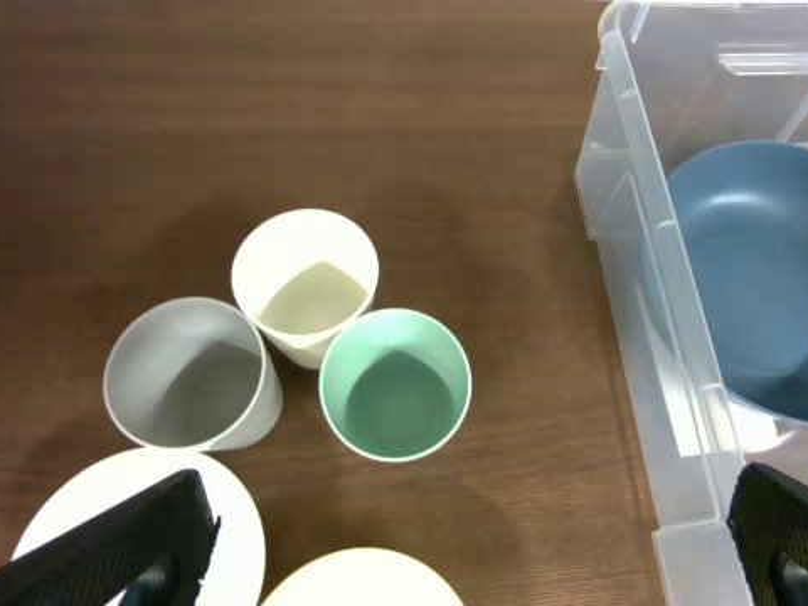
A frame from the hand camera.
The axial distance from the jaws to the white cup at <305, 261> is 24.7 cm.
The straight-line distance between the gripper tips and the green cup at <396, 377> is 26.2 cm.
